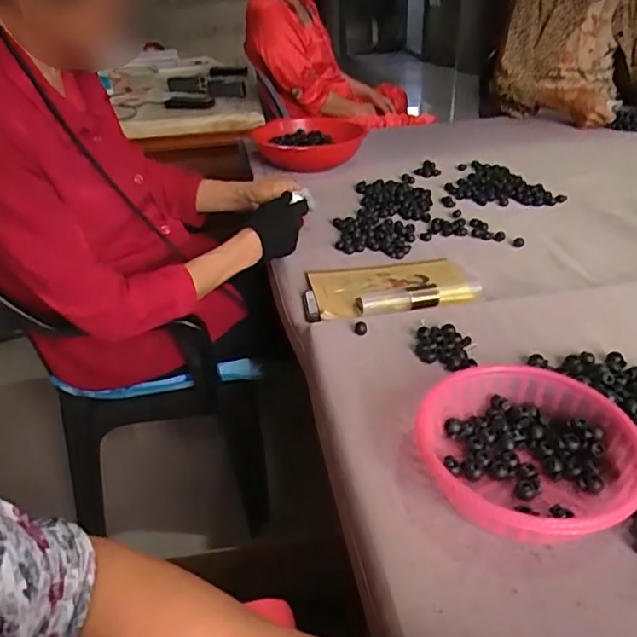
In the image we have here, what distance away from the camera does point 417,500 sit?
450mm

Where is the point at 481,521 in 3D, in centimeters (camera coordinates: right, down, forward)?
(11.7, 14.5, 40.0)

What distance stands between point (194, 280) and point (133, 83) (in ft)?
5.878

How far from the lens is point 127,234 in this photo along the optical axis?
2.563 ft

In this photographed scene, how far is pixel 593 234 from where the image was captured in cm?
91.5

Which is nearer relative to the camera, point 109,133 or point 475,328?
point 475,328

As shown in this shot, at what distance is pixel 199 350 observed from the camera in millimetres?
831

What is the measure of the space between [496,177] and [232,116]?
1.008 metres

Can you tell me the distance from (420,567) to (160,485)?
0.957 meters

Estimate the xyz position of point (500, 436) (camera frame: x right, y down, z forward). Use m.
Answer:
(0.159, 0.103, 0.488)

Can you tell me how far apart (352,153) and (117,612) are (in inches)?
40.14

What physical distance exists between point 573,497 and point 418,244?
0.512m

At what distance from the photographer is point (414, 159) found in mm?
1228

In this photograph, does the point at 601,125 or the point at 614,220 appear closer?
the point at 614,220

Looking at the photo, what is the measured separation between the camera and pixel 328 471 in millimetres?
503

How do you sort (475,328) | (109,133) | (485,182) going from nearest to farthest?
(475,328) → (109,133) → (485,182)

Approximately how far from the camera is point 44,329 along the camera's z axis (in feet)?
2.473

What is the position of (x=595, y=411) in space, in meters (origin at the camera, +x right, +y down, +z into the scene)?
(0.235, 0.079, 0.474)

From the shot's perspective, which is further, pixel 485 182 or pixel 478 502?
pixel 485 182

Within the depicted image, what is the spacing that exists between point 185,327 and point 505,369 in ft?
1.477

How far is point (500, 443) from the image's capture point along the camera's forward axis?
1.588 feet

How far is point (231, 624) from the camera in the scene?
0.314 m

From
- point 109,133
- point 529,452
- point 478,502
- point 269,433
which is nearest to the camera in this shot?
point 478,502
